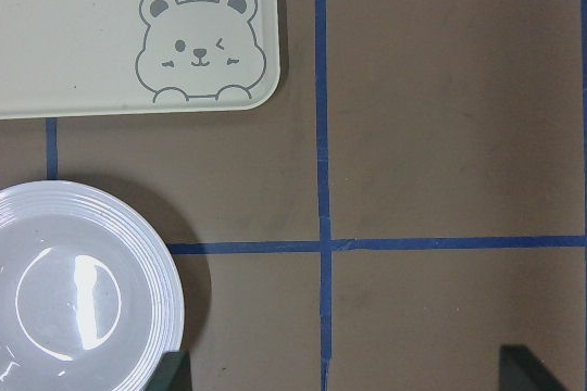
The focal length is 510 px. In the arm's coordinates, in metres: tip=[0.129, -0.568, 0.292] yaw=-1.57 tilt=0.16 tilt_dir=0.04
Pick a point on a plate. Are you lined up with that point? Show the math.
Plate: pixel (59, 307)
Spot straight below the gripper: (322, 257)
Offset right in the image ≈ -0.235 m
Offset up in the image ≈ -0.040 m
Image right, in the arm's axes = (cos(yaw), sin(yaw)) = (cos(-1.57), sin(-1.57)) = (0.001, -1.000)
Image up, in the arm's axes = (-sin(yaw), cos(yaw)) = (1.000, 0.001)
Move = offset right * image right + offset up * image up = -0.235 * (0.001, -1.000) + (-0.040) * (1.000, 0.001) = (-0.040, 0.235) m
New position = tip + move = (0.129, -0.568) + (-0.040, 0.235) = (0.089, -0.333) m
Distance to move = sqrt((-0.040)^2 + 0.235^2) = 0.238 m
Lined up (within 0.02 m)? 0.238 >= 0.02, so no
